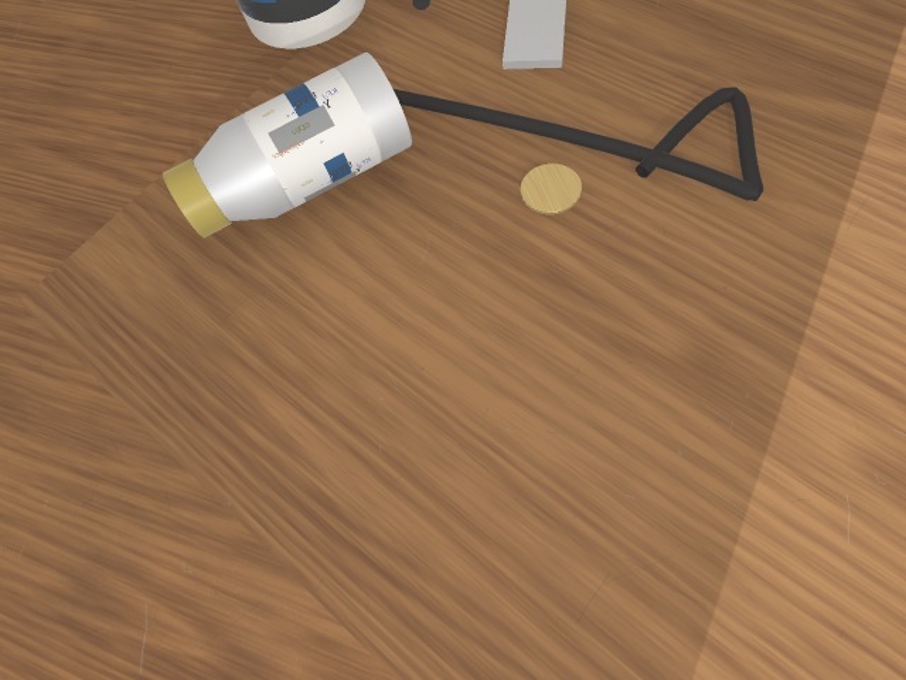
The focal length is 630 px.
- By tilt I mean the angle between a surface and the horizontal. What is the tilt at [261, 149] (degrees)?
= 32
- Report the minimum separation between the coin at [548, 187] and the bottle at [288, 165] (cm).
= 5.1
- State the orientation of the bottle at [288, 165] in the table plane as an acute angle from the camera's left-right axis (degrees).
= 29
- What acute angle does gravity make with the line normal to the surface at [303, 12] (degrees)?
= 90
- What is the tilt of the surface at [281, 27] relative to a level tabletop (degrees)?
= 89
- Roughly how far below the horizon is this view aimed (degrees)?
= 63
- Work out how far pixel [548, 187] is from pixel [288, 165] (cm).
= 10.7
